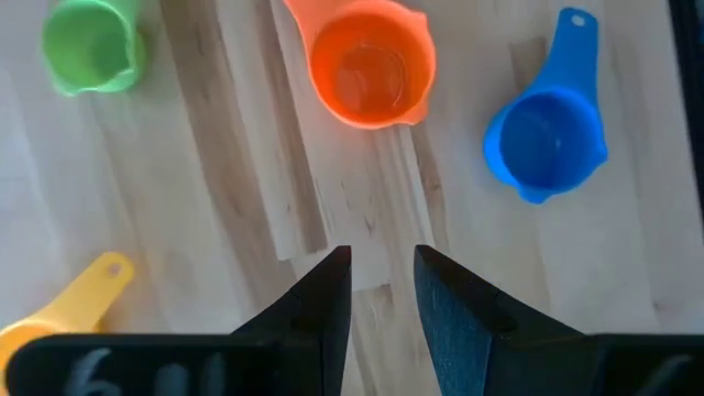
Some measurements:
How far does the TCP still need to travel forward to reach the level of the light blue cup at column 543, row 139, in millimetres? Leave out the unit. 193
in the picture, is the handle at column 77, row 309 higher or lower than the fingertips Lower.
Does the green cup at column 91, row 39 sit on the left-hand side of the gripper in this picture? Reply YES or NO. YES.
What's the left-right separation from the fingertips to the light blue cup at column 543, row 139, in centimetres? 14.4 right
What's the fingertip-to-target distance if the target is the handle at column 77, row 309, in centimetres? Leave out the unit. 27.3
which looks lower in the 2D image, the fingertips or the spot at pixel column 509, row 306 The spot at pixel column 509, row 306.
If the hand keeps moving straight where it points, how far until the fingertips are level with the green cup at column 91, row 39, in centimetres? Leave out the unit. 20.1
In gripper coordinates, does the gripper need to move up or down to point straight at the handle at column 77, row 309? down
